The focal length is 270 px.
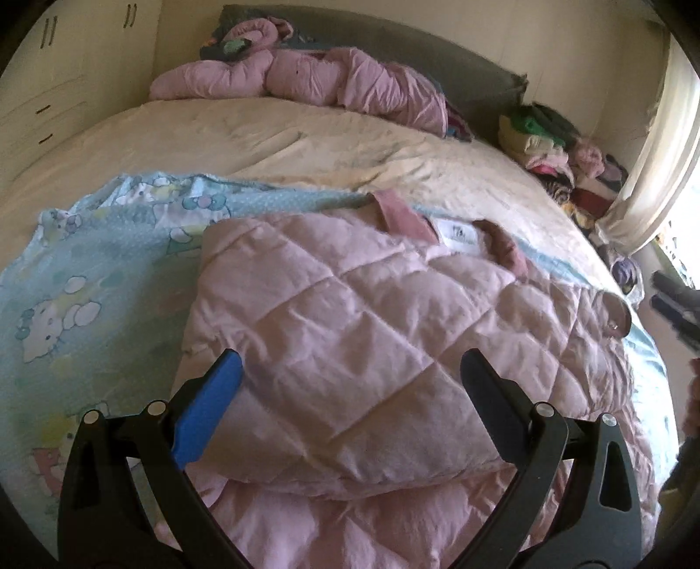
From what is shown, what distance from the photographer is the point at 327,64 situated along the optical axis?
2.759ft

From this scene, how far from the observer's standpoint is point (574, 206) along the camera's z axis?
1.156 meters

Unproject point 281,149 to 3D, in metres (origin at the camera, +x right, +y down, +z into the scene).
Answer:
(-0.138, -0.265, 0.494)

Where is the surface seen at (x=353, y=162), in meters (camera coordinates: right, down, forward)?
(0.007, -0.235, 0.509)

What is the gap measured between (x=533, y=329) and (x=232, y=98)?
1.217m

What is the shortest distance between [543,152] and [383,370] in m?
1.618

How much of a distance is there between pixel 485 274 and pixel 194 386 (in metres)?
0.208

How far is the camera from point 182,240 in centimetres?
23.7

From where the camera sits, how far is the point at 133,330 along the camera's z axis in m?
0.165

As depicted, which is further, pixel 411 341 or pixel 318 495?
pixel 411 341

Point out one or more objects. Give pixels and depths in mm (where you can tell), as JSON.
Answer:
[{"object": "blue sheet", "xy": [87, 262]}, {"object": "pink quilted jacket", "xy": [350, 314], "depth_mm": 147}]

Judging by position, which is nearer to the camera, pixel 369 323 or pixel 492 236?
pixel 369 323

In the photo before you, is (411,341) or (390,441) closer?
(390,441)

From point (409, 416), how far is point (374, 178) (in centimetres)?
43.1

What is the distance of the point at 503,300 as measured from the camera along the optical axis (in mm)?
184

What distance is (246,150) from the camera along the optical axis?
463mm

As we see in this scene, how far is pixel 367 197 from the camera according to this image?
0.311 metres

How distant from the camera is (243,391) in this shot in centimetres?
11.4
